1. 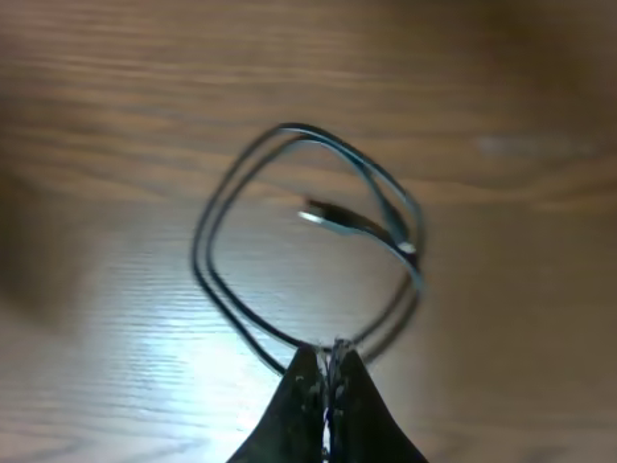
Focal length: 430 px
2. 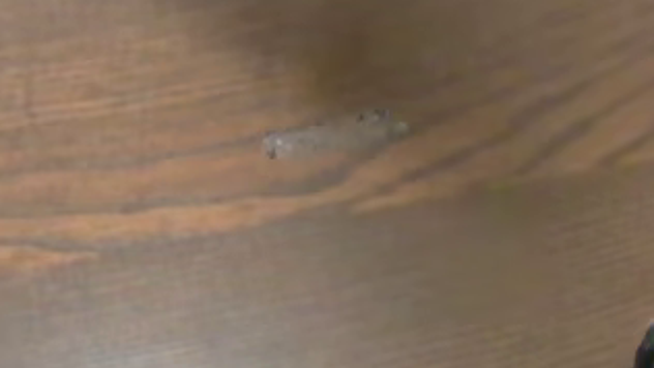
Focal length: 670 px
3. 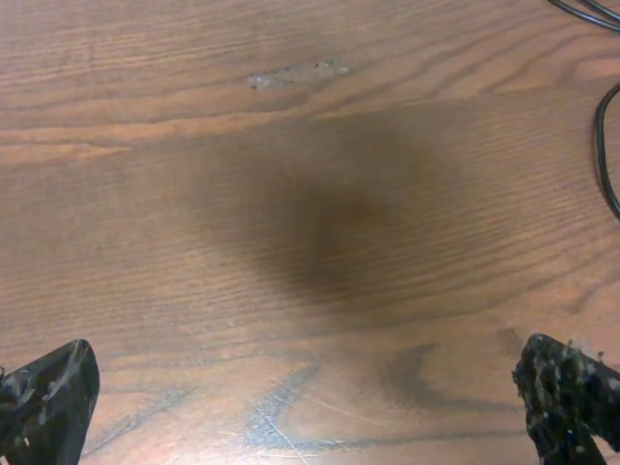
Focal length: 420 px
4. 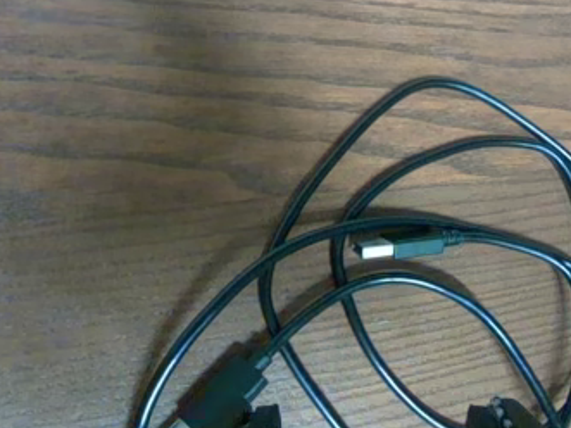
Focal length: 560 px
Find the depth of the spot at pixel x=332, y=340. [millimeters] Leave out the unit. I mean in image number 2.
357

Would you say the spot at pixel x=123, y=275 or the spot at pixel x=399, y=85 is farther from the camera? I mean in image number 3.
spot at pixel x=399, y=85

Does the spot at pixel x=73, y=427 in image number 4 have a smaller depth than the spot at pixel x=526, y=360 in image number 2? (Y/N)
Y

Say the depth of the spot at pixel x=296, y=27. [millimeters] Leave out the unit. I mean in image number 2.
391

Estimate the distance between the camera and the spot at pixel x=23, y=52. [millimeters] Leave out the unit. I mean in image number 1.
278

